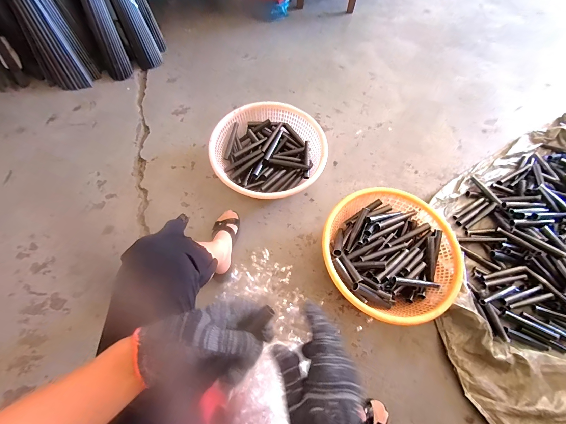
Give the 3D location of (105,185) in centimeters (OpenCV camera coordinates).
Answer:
(-64.3, -9.7, 93.4)

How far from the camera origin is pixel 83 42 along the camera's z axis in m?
1.086

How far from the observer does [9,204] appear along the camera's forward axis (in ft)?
2.936

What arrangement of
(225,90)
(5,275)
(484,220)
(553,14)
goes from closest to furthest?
(5,275) < (484,220) < (225,90) < (553,14)

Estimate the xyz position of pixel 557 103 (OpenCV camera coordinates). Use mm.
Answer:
(1275, -505, 1194)

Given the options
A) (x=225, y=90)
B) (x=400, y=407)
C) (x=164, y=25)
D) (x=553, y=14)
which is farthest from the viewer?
(x=553, y=14)

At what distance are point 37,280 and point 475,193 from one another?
1.513m

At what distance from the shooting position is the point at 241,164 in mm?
943

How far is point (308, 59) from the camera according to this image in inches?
48.47

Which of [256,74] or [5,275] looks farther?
[256,74]

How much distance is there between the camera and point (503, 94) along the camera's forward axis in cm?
120.7

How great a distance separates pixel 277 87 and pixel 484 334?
3.846 feet

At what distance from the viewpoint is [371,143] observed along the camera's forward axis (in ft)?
3.573

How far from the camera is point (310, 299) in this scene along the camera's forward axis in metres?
0.794

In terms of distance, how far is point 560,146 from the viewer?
1.078m

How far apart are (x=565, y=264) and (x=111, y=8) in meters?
1.880

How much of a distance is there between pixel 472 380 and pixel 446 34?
5.312 feet

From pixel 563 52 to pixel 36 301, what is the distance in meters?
2.571

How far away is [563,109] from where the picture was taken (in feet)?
3.861

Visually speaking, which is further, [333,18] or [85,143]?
[333,18]

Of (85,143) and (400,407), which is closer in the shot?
(400,407)

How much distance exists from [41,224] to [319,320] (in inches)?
40.16

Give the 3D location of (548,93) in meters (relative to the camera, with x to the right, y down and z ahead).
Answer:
(1.268, -0.566, 1.227)
